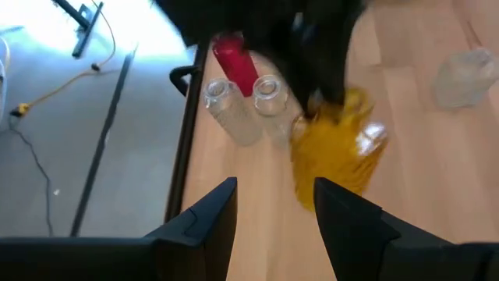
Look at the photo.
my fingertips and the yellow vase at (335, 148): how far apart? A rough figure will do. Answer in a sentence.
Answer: The yellow vase at (335, 148) is located 0.08 metres from the end effector's fingertips.
